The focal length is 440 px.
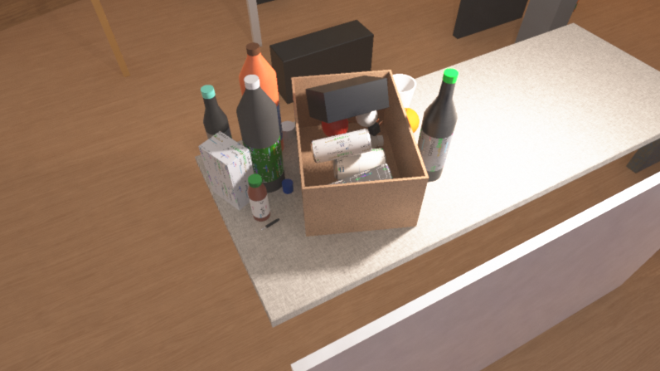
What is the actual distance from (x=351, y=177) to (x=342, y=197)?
0.095m

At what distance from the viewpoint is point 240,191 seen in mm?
1025

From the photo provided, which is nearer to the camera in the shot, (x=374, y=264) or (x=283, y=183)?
(x=374, y=264)

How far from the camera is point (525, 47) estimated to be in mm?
1513

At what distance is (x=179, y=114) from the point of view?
8.545 ft

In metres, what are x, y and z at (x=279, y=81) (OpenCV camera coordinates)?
(-0.309, -0.626, 2.635)

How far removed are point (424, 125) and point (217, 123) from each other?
490mm

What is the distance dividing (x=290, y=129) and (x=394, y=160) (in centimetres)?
29.7

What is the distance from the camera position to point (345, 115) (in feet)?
3.317

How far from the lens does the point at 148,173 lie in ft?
7.521

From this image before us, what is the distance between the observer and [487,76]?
1.407 m

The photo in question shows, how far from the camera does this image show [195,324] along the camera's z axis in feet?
5.743

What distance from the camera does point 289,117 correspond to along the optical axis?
2.579 m

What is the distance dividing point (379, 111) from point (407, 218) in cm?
37.5

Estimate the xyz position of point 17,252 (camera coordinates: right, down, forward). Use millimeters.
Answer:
(-1442, 310, 1970)

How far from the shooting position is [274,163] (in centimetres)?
103.0

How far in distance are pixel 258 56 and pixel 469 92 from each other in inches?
27.58

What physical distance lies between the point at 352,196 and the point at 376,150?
6.72 inches

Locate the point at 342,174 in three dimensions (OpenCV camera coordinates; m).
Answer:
(0.030, -0.025, 1.026)

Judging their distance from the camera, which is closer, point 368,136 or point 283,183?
point 368,136
